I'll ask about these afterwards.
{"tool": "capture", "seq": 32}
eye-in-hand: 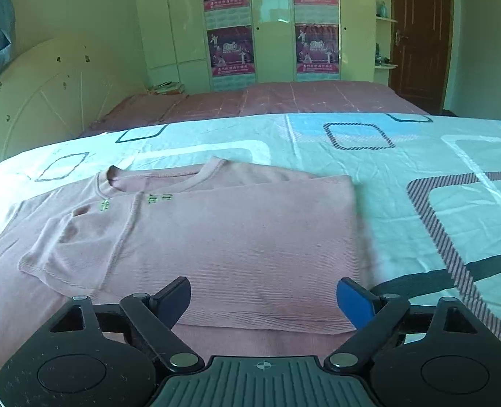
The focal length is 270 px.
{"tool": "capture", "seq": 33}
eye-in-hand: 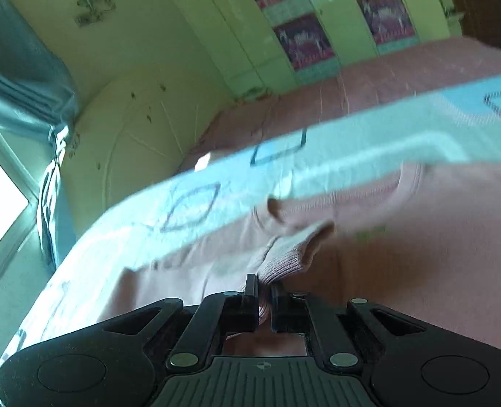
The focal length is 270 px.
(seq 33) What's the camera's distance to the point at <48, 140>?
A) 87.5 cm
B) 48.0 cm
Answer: A) 87.5 cm
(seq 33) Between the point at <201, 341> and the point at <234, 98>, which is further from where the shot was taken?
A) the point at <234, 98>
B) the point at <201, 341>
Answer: A) the point at <234, 98>
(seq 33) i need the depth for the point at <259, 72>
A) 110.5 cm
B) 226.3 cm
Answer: B) 226.3 cm
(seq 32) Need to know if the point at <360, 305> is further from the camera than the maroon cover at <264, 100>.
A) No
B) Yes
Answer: A) No
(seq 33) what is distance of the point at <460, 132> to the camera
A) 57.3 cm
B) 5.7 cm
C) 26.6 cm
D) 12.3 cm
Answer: C) 26.6 cm
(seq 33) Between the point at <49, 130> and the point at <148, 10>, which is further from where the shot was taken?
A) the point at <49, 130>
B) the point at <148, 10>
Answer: B) the point at <148, 10>
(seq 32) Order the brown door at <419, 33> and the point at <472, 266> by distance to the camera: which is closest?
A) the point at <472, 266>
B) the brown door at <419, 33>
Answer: A) the point at <472, 266>
